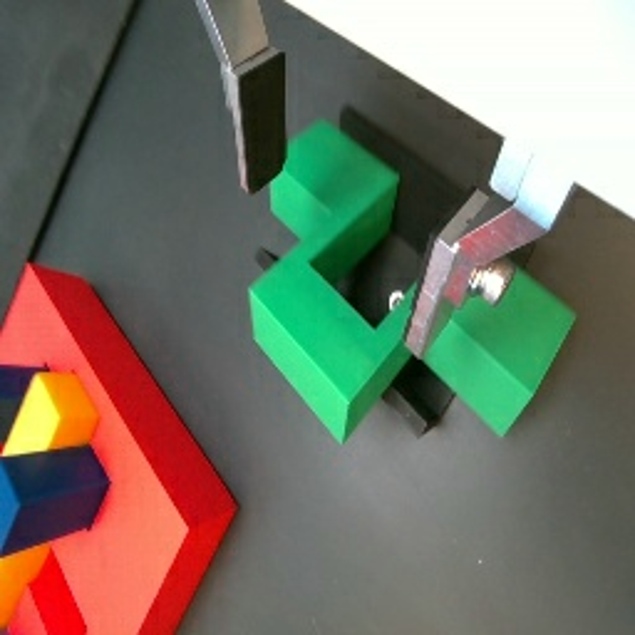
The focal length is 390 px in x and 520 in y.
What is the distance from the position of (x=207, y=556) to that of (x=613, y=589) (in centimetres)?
23.7

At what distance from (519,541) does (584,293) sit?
0.104m

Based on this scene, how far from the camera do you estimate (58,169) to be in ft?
1.279

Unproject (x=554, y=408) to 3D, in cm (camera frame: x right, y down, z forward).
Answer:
(12.9, 3.5, 20.3)

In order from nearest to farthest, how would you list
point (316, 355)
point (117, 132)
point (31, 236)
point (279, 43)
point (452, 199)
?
point (316, 355) < point (452, 199) < point (279, 43) < point (117, 132) < point (31, 236)

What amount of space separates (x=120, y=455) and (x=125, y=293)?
129 mm

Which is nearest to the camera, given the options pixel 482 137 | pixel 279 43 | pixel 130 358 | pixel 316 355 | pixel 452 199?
pixel 316 355

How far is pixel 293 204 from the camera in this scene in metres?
0.223

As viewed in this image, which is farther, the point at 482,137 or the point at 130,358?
the point at 130,358

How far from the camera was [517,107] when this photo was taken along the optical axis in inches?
2.57

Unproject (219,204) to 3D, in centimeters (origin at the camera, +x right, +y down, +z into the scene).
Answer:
(-7.2, -6.9, 31.0)

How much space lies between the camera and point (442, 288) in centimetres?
11.6

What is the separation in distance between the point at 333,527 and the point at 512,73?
226 mm

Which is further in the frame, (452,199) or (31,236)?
(31,236)

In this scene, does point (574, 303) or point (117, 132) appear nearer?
point (574, 303)

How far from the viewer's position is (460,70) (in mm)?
70

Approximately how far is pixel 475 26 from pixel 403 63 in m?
0.016

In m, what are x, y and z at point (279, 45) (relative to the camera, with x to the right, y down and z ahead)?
(-0.024, -0.160, 0.300)

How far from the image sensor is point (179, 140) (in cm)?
33.5

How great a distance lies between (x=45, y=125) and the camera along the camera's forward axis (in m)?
0.377

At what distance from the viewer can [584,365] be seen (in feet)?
0.652

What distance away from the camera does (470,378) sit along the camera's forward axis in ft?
0.586

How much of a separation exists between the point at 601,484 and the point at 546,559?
0.128ft
